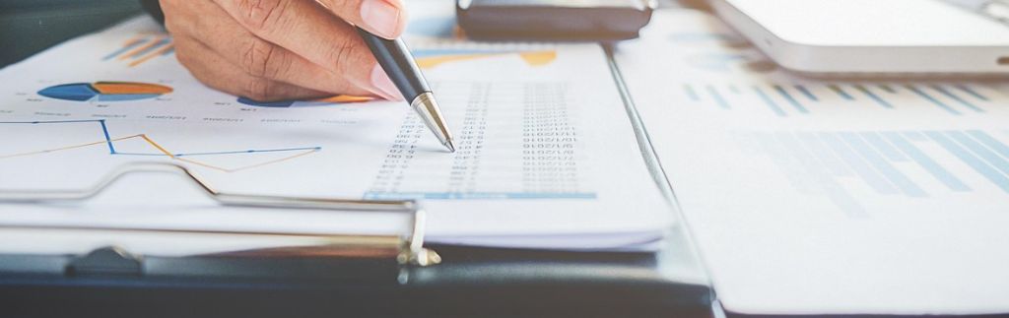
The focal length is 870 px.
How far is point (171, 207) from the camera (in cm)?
24.3
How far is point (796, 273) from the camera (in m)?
0.234
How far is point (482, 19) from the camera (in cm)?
44.0
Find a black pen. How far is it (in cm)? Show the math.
Location: (409, 82)
Edges: (360, 28), (454, 152)
Span in pixels = sqrt((454 - 360)^2 + (152 - 28)^2) = 156 px
True span: about 5.5 cm
Distance from the camera = focal length * true span / span in pixels = 870 * 5.5 / 156 = 30.7 cm
